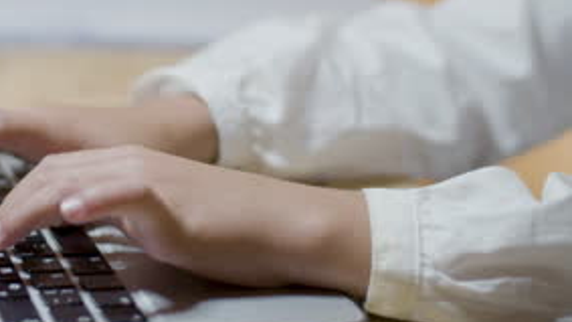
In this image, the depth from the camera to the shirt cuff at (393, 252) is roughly 28.0 inches.
